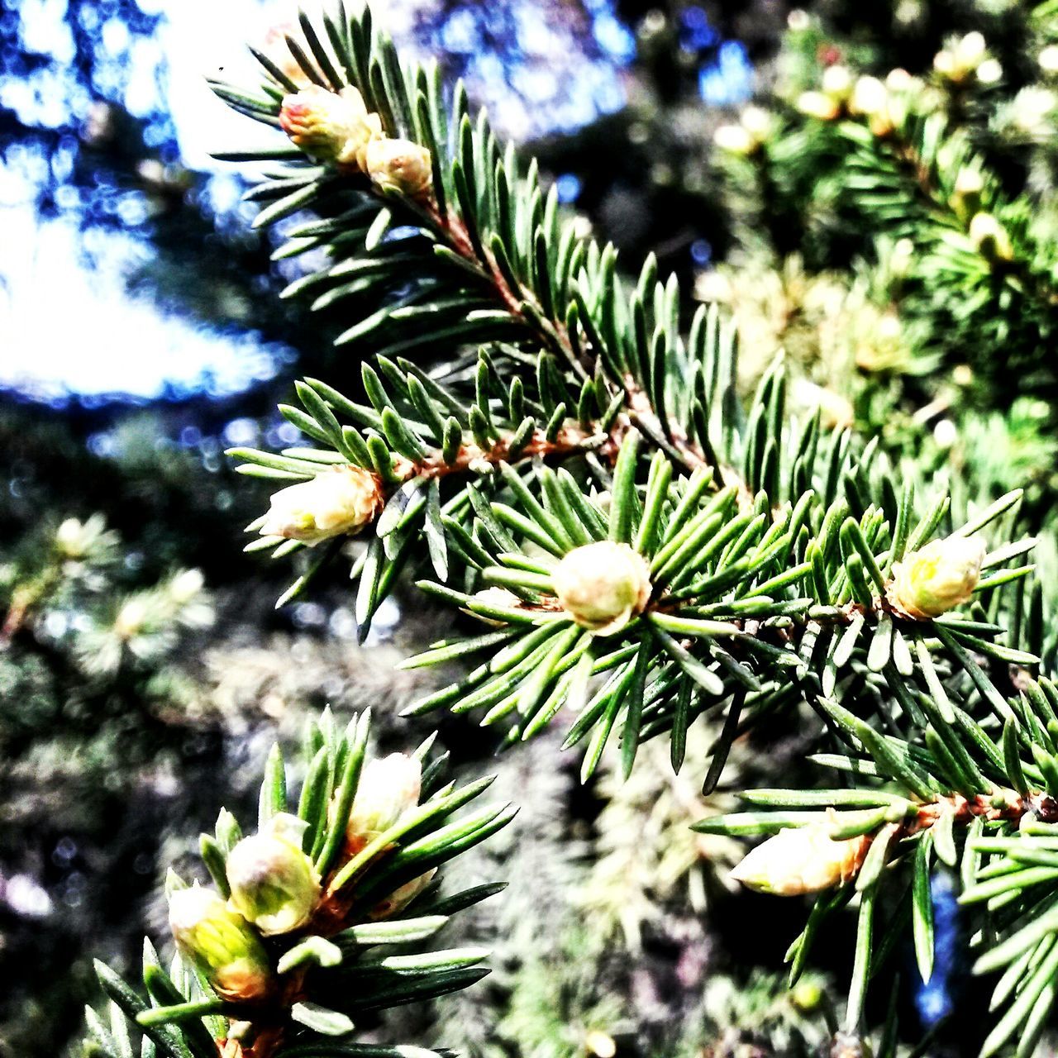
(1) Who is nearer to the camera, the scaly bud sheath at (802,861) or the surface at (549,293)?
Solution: The scaly bud sheath at (802,861).
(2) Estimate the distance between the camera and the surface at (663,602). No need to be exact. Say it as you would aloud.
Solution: Ten centimetres.
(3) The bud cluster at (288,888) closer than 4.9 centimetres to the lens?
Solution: No.
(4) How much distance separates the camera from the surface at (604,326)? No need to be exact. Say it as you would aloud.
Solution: Fourteen centimetres.
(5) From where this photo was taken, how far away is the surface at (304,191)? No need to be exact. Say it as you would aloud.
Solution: Fourteen centimetres.
